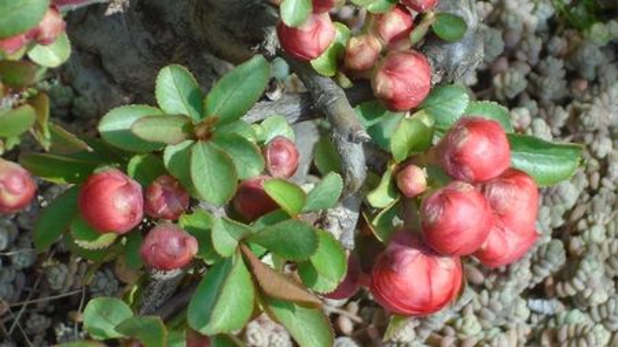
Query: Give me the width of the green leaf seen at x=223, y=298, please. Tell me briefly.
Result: 1.2 cm wide.
